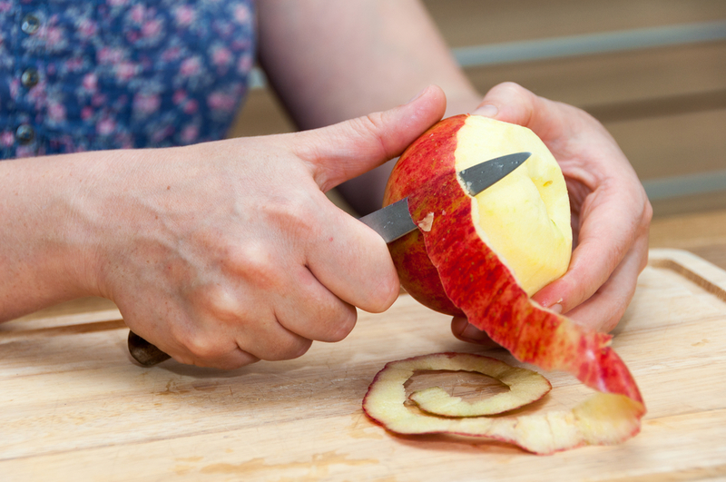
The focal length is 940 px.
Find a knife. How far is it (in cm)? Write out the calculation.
Pixel: (381, 223)
Opposite edges: (133, 357), (528, 152)
Size in pixels = √((528 − 133)² + (357 − 152)²) = 445 px
Real size ≈ 18.0 cm
Depth = focal length × real size ÷ size in pixels = 940 × 18.0 ÷ 445 = 38.0 cm
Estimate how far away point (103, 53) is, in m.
0.50
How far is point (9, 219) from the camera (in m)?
0.40
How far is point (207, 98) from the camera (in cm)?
55.3
